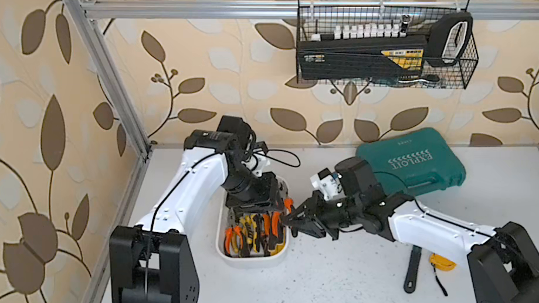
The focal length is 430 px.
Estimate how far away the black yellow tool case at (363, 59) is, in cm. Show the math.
Real size ~ 8.5 cm
Edge pixels: (363, 37), (363, 81)
Size in pixels = 81 - 37 = 44 px
Depth = focal length * real size / size in pixels = 430 * 8.5 / 44 = 83.1 cm
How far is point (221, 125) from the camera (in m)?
0.774
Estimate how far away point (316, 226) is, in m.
0.841
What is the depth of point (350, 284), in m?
0.963
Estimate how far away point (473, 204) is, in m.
1.105
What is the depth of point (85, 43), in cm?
97.8
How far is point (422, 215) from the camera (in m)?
0.685
